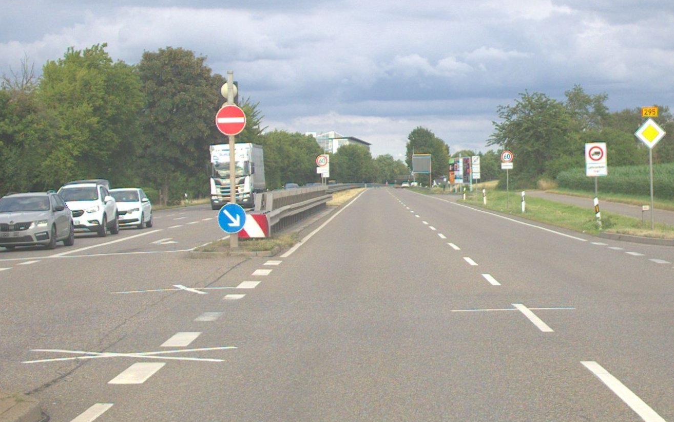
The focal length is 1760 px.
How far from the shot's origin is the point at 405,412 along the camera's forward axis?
38.0ft

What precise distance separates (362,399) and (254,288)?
12.7 meters

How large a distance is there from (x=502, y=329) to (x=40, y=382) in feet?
19.8

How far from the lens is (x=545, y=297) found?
23.2 m

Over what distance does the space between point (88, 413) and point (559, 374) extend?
13.1ft

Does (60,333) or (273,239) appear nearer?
(60,333)

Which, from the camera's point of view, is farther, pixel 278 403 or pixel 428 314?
pixel 428 314

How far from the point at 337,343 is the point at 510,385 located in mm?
3751

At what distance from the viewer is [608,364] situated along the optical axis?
1451cm

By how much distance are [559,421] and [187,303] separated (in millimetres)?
11071

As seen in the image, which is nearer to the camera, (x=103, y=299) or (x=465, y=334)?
(x=465, y=334)

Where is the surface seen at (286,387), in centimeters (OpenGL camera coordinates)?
(-38, -131, -1312)

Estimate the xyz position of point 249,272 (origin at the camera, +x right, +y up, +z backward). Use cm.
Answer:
(-142, -99, -2842)

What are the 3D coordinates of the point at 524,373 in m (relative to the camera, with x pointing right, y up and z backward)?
(1.46, -1.27, -13.73)

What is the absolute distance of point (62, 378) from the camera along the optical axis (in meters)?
13.6

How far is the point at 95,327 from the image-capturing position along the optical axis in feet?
61.0

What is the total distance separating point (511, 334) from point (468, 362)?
2.70 m

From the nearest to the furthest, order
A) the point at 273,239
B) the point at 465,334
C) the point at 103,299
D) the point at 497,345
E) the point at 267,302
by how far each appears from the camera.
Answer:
the point at 497,345, the point at 465,334, the point at 267,302, the point at 103,299, the point at 273,239

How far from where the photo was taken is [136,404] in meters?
12.1

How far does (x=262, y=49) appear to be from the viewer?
34.8 m

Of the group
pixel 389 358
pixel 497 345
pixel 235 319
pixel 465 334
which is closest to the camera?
pixel 389 358

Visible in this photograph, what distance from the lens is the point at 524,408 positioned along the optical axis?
38.5ft

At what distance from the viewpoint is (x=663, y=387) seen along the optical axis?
12955mm
